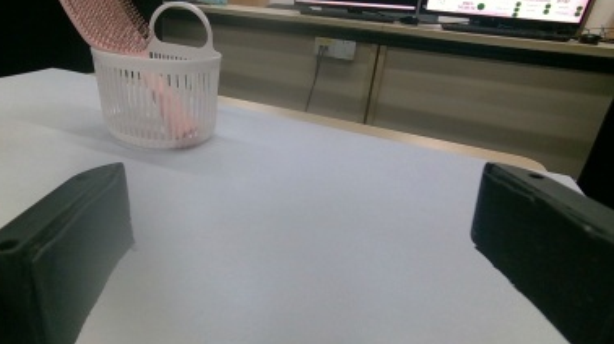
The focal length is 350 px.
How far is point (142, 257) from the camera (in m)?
0.224
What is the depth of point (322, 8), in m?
1.813
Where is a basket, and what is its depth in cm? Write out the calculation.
Pixel: (158, 85)
Edge pixels: (99, 88), (218, 67)
Size in the image = √((218 - 99)² + (88 - 67)²) = 121 px
Actual size ≈ 12.4 cm
Depth = focal length · actual size / size in the image = 350 · 12.4 / 121 = 35.9 cm
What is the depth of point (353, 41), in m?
1.446
